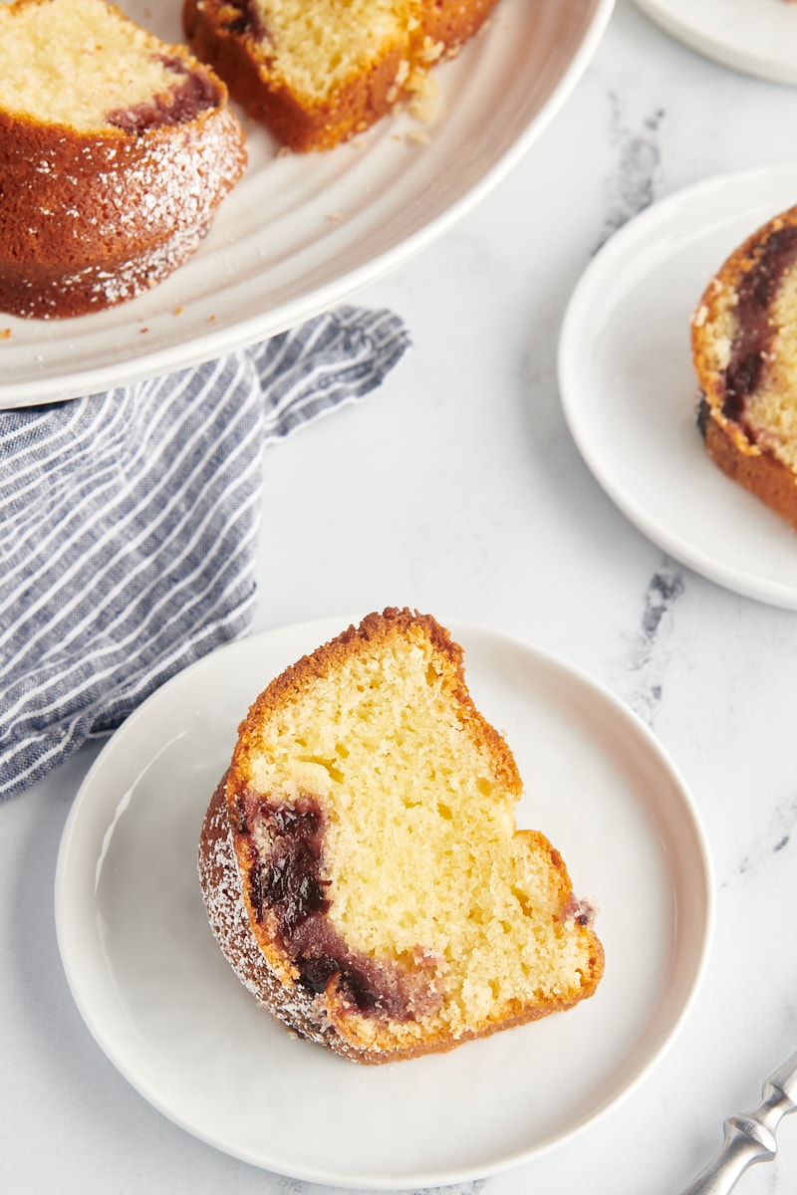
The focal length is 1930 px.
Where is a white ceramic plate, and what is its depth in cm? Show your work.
Position in the image: (315, 1087)
Opposite edges: (61, 949), (711, 920)
Apparent size = sqrt((711 - 61)^2 + (949 - 920)^2) = 651 px
Real size ≈ 16.8 cm
Depth = focal length * real size / apparent size = 1930 * 16.8 / 651 = 49.8 cm
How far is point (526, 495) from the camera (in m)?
0.597
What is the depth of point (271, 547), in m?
0.588
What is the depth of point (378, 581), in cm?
58.1
